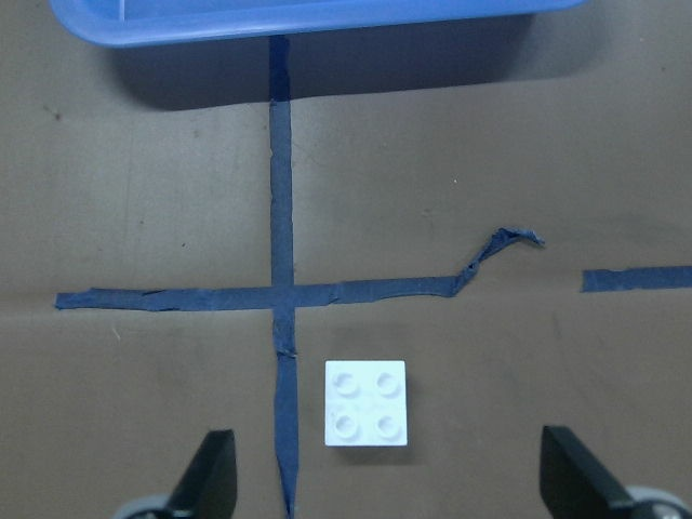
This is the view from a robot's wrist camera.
Input: the depth at pixel (167, 238)? Answer in a sentence.
Output: The depth of pixel (167, 238) is 23.3 centimetres.
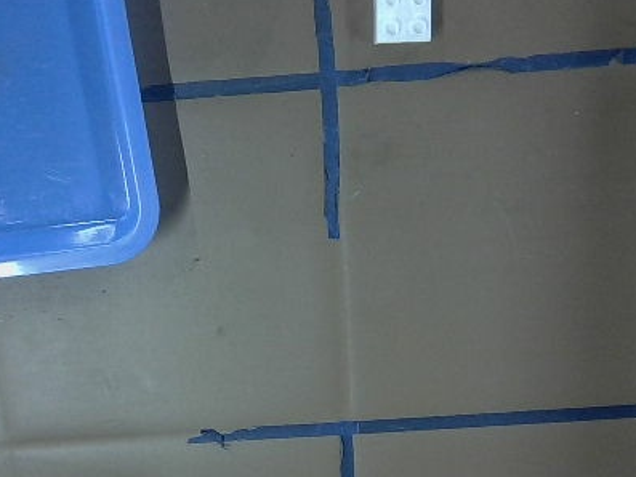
Input: the depth at pixel (119, 370)? Answer in a sentence.
Output: The depth of pixel (119, 370) is 50.9 centimetres.
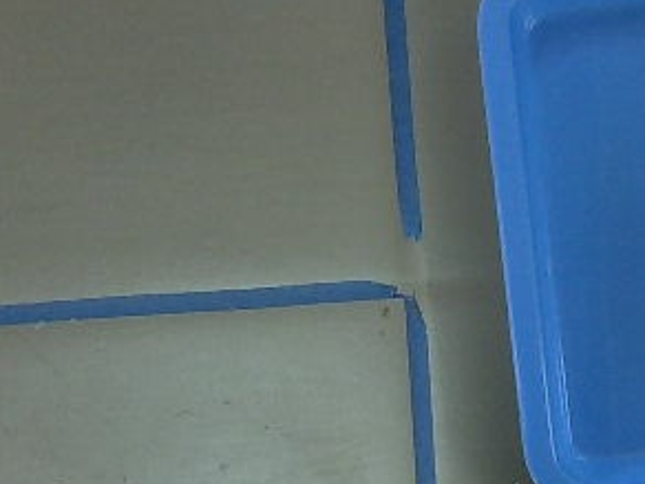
Input: the depth at pixel (378, 463)? Answer in a sentence.
Output: The depth of pixel (378, 463) is 50.2 centimetres.
